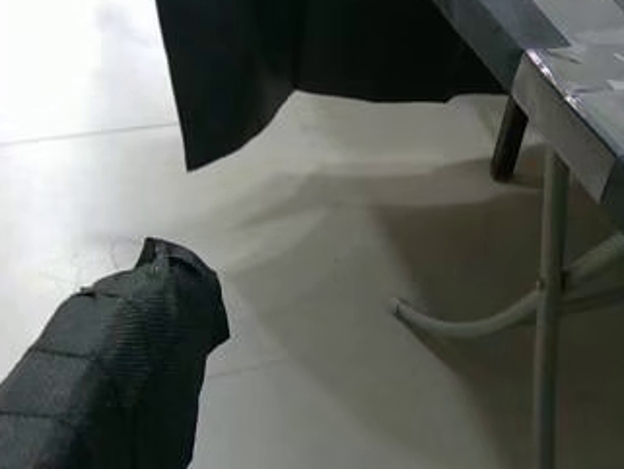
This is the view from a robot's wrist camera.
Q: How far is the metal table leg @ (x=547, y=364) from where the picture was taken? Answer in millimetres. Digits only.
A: 700
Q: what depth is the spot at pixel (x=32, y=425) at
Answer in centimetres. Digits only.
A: 7.2
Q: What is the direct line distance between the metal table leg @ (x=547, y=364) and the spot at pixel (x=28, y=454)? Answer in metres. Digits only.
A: 0.681
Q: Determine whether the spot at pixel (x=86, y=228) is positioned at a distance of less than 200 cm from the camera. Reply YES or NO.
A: YES
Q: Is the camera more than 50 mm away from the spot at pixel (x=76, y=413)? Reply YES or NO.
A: YES
